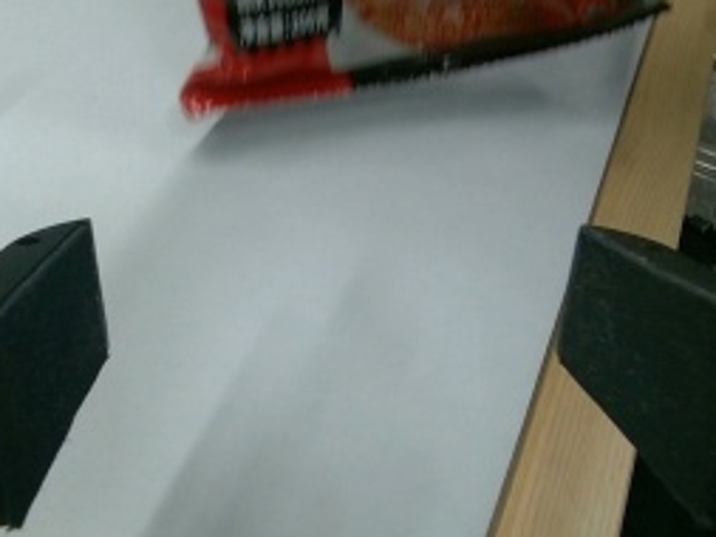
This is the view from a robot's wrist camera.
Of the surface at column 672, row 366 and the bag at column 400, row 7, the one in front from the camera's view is the surface at column 672, row 366.
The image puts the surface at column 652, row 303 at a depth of 90 mm.
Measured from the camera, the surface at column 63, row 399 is 86 mm away.
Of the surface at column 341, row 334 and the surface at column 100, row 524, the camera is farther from the surface at column 341, row 334.
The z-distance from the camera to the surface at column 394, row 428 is 152 mm.
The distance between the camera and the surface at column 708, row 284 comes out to 85 mm.
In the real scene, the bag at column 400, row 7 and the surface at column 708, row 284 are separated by 139 mm, point to point.
